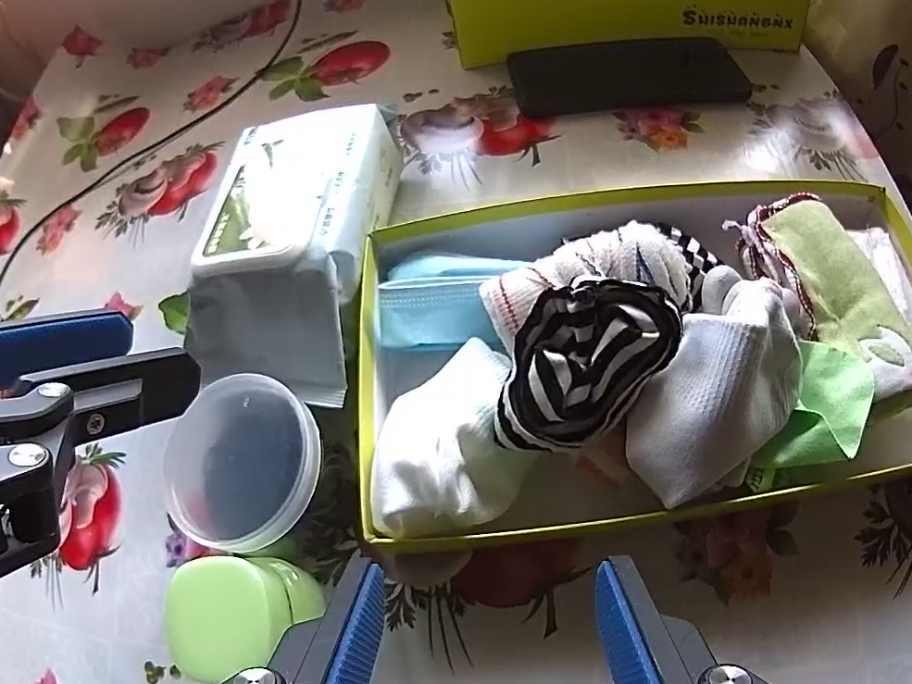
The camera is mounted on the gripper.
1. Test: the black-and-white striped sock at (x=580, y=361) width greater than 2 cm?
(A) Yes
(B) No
A
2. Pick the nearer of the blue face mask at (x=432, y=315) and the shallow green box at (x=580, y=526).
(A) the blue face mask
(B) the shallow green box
B
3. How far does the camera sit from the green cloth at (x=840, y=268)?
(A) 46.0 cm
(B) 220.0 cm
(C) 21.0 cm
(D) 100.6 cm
C
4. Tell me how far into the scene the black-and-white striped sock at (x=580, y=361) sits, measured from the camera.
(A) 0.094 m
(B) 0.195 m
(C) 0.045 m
B
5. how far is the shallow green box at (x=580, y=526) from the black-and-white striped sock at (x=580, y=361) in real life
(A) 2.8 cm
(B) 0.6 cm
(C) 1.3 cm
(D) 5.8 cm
D
